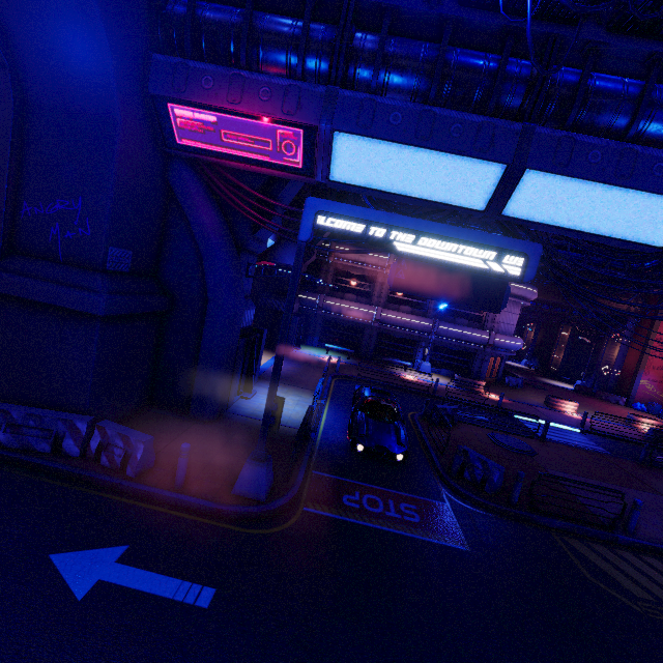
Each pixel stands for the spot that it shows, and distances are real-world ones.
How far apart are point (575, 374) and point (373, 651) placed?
1921 inches

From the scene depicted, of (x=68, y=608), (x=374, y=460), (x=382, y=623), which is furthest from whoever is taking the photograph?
(x=374, y=460)

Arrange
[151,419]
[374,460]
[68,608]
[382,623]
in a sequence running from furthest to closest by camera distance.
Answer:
[374,460]
[151,419]
[382,623]
[68,608]

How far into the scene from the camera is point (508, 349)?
28.9m

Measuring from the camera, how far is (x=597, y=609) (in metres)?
7.20

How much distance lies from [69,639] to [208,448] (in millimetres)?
5265

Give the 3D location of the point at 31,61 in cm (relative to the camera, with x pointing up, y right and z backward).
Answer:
(648, -720, -796)

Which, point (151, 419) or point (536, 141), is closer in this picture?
point (536, 141)

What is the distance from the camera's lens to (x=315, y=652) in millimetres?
5156

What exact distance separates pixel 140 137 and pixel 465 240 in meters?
9.03

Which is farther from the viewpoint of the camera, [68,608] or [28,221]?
[28,221]

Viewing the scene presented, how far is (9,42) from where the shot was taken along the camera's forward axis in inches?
308

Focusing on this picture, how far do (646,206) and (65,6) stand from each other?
14478 millimetres

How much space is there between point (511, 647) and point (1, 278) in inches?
535

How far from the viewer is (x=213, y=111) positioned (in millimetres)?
8914

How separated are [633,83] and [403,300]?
21.6 meters

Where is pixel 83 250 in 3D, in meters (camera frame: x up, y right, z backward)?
(2.15, -6.57, -8.77)

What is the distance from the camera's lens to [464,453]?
459 inches

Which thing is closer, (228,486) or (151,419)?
(228,486)

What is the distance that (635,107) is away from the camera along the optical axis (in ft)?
26.7

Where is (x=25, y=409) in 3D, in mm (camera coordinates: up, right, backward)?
(-1915, -7496, -8117)

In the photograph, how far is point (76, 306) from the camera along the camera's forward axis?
820 cm

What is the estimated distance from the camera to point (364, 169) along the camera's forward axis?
9289mm
